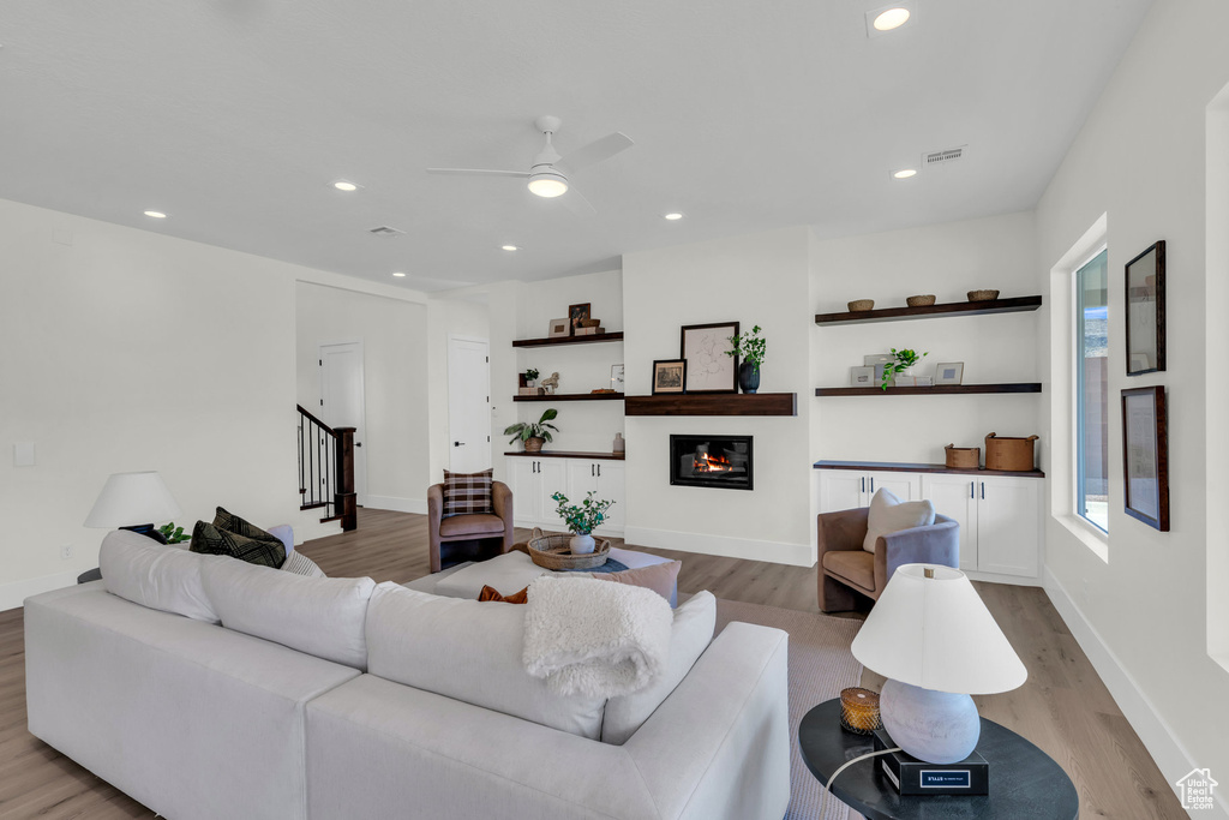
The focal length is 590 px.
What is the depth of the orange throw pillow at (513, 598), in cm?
177.3
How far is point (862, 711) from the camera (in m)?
1.50
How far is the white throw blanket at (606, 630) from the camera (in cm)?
127.8
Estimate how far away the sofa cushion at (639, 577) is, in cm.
193.6
